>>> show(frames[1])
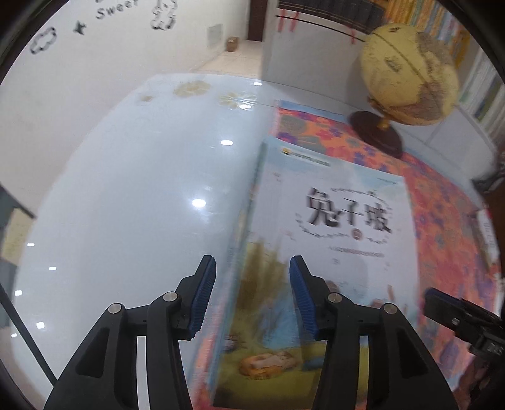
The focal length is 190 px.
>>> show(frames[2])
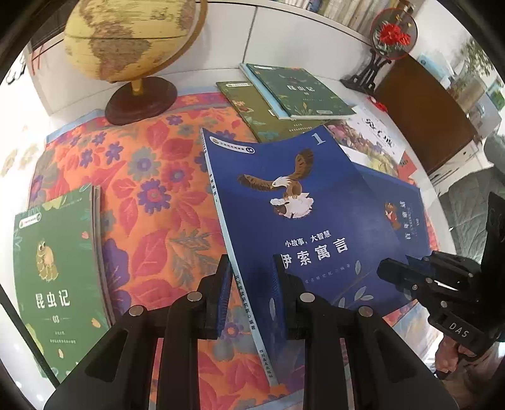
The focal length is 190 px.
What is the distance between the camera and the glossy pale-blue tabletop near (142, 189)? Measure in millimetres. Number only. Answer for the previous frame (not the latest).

217

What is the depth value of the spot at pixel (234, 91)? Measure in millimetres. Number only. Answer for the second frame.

310

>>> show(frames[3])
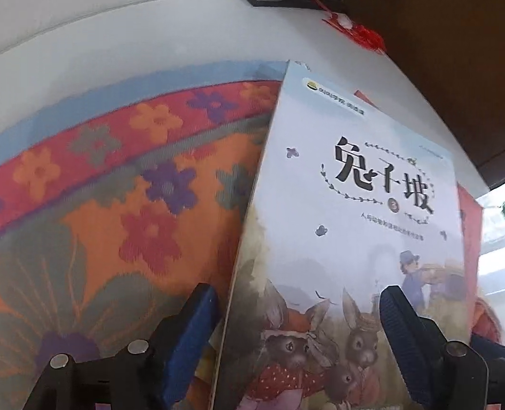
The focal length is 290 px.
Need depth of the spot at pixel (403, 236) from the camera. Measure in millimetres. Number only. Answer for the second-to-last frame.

251

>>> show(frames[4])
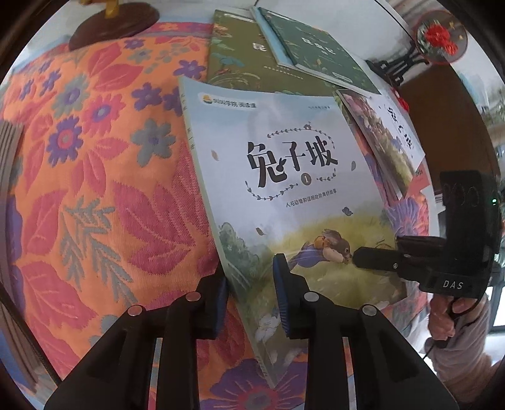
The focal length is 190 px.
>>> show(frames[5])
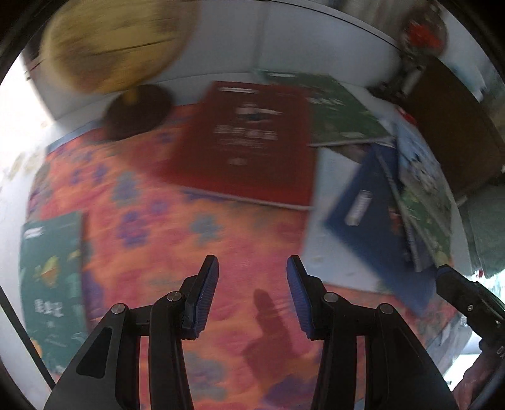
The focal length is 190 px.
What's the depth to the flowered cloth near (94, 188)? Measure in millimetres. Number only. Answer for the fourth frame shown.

98

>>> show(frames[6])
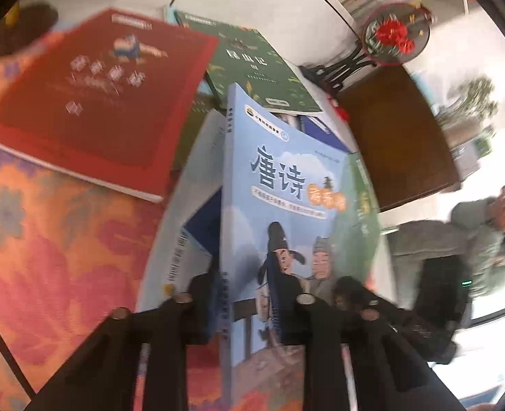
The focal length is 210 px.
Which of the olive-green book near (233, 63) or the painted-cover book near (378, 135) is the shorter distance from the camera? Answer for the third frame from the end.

olive-green book

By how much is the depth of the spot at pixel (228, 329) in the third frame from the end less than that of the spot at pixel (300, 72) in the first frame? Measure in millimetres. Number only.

229

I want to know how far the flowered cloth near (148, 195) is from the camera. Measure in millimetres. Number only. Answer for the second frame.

200

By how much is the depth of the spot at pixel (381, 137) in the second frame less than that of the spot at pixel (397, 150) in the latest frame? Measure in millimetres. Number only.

84

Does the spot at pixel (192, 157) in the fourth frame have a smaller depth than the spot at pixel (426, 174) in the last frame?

Yes.

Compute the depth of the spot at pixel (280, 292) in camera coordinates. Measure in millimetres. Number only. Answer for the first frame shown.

116

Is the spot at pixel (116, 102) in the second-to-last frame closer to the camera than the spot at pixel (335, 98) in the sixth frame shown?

Yes.

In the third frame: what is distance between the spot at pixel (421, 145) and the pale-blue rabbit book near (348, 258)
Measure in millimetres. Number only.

134

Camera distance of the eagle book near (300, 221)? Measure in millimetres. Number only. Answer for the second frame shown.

169

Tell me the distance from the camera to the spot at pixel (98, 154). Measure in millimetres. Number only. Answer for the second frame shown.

199

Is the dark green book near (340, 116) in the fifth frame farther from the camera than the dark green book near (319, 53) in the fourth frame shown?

Yes.

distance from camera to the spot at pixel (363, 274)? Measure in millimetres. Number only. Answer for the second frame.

143

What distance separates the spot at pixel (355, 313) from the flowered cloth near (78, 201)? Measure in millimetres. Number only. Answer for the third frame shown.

147

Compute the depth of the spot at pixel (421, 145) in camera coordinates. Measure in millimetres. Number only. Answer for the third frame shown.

207

